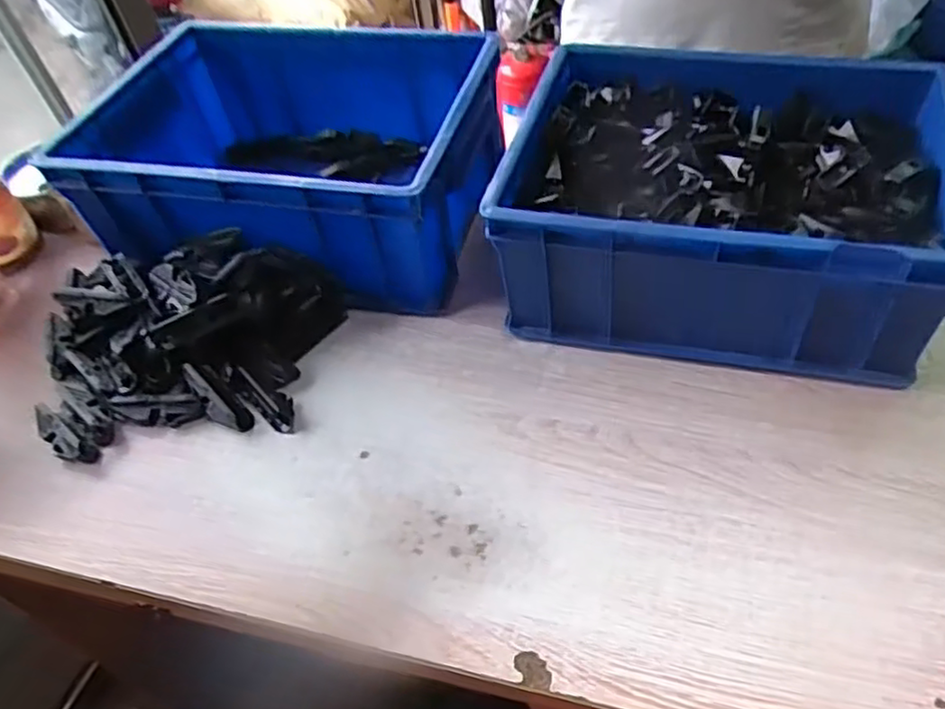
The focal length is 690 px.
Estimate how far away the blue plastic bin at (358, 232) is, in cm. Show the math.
Edge pixels: (39, 153), (486, 190)
True span ~ 42.3 cm
Span in pixels = sqrt((486 - 39)**2 + (190 - 153)**2) = 449 px
Depth = focal length * true span / span in pixels = 690 * 42.3 / 449 = 65.0 cm
